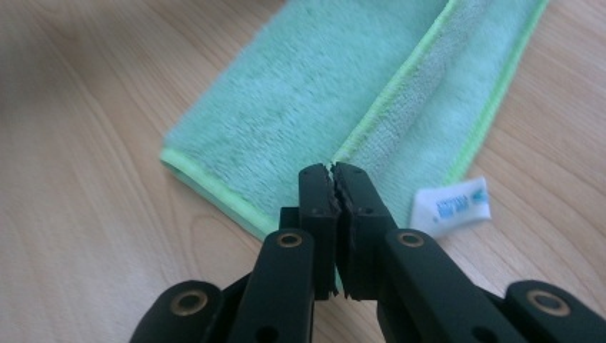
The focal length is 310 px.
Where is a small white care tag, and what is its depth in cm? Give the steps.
Position in the image: (453, 206)
Endpoints: (444, 187), (453, 228)
Size in the image = √((453 - 444)² + (228 - 187)²) = 42 px
Real size ≈ 1.7 cm
Distance from the camera = focal length × real size / size in the image = 310 × 1.7 / 42 = 12.5 cm
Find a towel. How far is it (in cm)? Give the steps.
Position in the image: (365, 83)
Endpoints: (180, 119), (492, 119)
Size in the image = 492 - 180 = 312 px
Real size ≈ 15.9 cm
Distance from the camera = focal length × real size / size in the image = 310 × 15.9 / 312 = 15.8 cm
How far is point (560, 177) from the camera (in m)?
0.132
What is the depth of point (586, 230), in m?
0.122
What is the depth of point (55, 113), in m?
0.185
